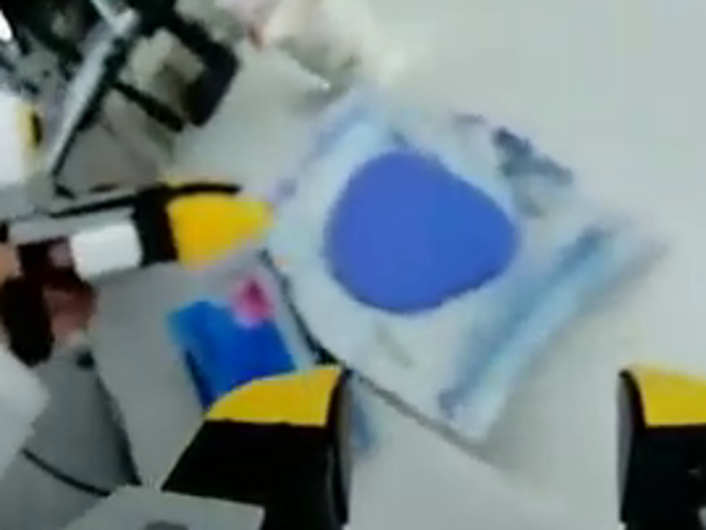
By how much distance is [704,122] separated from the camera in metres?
0.179

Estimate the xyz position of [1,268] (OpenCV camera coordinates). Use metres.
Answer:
(-0.177, 0.014, 0.240)

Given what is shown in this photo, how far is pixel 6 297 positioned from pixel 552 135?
0.288 metres

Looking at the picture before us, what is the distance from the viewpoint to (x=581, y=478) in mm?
172

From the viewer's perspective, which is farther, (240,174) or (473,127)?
(240,174)

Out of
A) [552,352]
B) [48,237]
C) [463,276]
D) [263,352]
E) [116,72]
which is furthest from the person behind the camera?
[116,72]

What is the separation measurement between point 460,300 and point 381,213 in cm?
6.9

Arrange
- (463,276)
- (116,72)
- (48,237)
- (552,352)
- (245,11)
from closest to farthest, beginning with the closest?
(552,352), (463,276), (48,237), (245,11), (116,72)

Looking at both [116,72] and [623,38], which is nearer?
[623,38]

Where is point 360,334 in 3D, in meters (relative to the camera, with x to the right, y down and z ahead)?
(0.003, 0.029, 0.235)

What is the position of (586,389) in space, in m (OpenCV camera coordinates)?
(0.079, 0.048, 0.183)

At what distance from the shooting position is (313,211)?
301 mm

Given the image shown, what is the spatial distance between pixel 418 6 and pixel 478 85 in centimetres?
13.3

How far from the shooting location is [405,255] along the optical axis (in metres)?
0.244

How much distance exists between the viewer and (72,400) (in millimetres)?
517

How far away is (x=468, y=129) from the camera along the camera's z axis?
26.5cm

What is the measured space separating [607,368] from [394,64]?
0.267m

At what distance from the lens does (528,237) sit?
0.214 metres

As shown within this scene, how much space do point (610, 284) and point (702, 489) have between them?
13.6cm

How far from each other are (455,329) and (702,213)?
0.101m

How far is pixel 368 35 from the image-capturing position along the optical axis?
1.092ft

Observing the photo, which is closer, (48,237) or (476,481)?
(476,481)

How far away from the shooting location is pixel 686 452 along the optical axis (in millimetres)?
74
